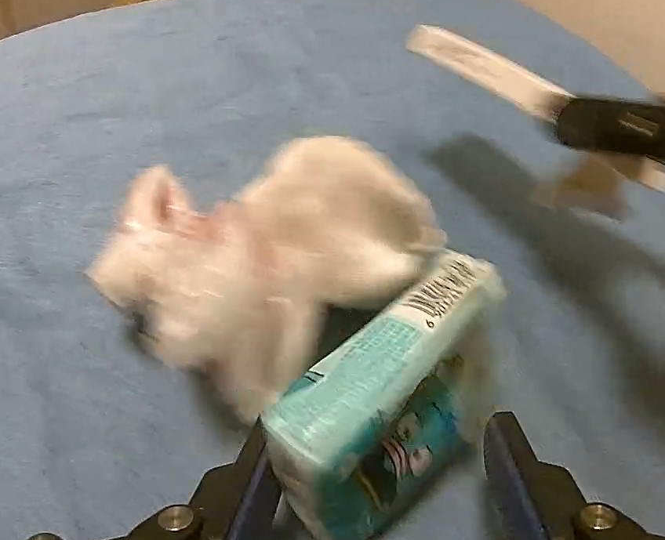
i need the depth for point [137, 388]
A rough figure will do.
14 cm

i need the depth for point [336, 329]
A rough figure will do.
16 cm

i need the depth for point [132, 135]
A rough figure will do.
23 cm

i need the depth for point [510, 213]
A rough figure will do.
21 cm

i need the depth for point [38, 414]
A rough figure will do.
13 cm

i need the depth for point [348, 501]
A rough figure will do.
11 cm

